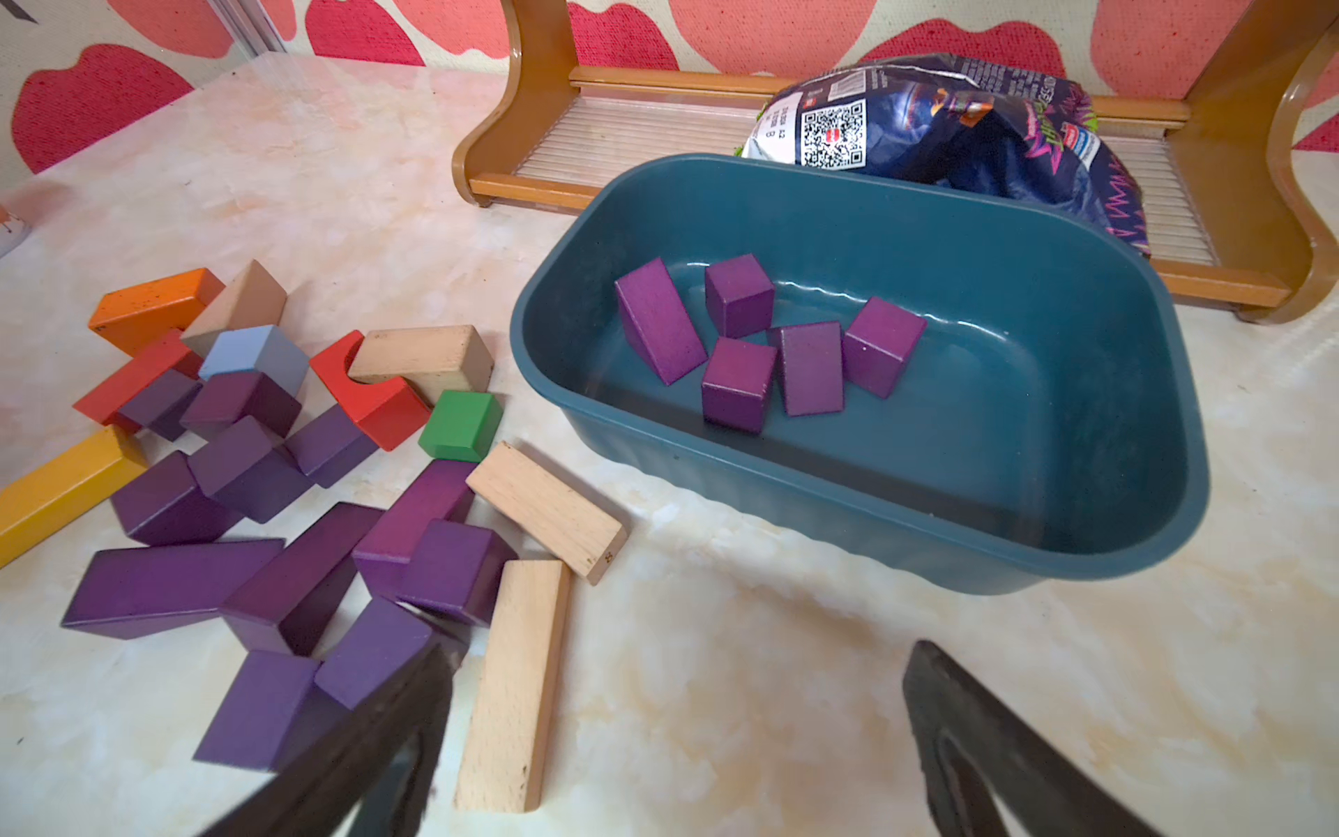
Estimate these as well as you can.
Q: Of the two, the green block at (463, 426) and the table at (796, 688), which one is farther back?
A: The green block
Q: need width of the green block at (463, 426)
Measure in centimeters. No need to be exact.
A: 3 cm
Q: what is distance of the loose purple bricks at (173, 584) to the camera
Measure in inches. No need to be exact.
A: 8 in
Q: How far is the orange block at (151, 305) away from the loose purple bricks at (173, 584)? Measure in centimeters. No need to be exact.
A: 18 cm
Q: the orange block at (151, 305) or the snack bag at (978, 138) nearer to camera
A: The snack bag
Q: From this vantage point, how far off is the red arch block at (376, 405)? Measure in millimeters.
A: 228 mm
